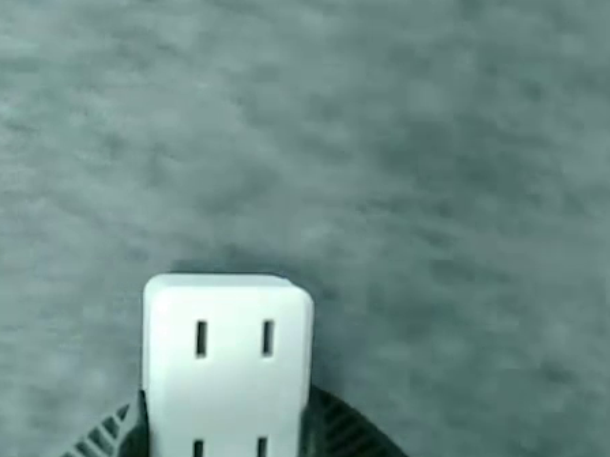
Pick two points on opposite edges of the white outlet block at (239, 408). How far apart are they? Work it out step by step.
Actual size ≈ 2.9 cm
Edge pixels: (148, 407), (304, 410)
Apparent size = sqrt((304 - 148)^2 + (410 - 407)^2) = 156 px
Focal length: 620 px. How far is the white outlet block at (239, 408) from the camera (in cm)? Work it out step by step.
Distance = focal length * actual size / apparent size = 620 * 2.9 / 156 = 11.5 cm
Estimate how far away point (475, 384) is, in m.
0.151
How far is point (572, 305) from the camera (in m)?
0.152
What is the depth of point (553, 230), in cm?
15.2
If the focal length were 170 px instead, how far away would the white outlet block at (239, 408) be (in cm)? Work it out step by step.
Distance = focal length * actual size / apparent size = 170 * 2.9 / 156 = 3.2 cm
